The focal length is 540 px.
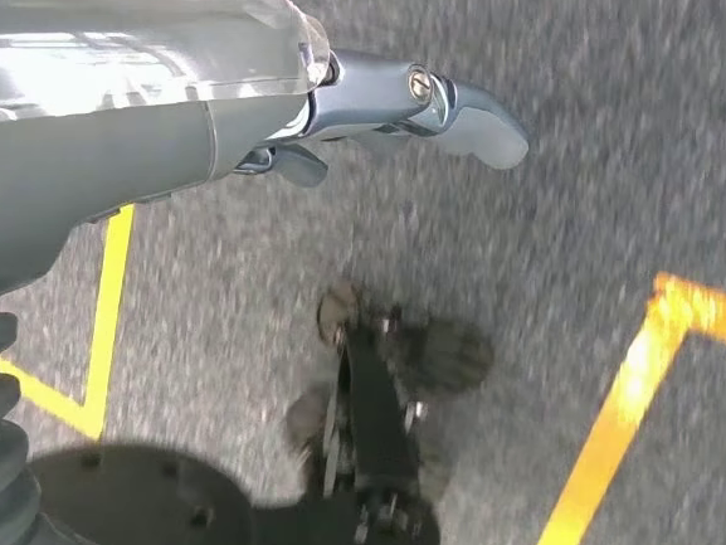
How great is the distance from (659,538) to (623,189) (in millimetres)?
255

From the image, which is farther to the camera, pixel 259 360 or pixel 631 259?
pixel 259 360

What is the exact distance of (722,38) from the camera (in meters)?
0.313

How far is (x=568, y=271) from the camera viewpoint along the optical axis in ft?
1.222

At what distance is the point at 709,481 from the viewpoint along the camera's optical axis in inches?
14.10

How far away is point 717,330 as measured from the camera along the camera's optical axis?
33.8cm

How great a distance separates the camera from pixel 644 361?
360 mm

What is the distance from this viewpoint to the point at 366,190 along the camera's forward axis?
42.0 centimetres

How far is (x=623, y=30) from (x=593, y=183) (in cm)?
9.5

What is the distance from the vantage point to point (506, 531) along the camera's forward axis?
0.424 meters

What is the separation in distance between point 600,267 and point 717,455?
0.151 metres

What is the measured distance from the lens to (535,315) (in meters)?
0.386

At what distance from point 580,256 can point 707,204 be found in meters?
0.083

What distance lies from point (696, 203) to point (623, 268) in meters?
0.060

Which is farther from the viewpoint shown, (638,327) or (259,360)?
(259,360)

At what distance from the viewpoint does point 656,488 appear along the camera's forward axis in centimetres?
37.4

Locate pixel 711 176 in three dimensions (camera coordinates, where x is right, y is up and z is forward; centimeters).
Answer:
(21.8, 6.0, 32.8)

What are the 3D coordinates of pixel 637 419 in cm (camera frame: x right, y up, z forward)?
(19.4, -10.4, 37.0)

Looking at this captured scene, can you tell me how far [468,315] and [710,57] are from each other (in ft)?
0.740

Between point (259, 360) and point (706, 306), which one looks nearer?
point (706, 306)

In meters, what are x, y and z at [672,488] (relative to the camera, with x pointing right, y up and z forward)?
(0.221, -0.154, 0.369)
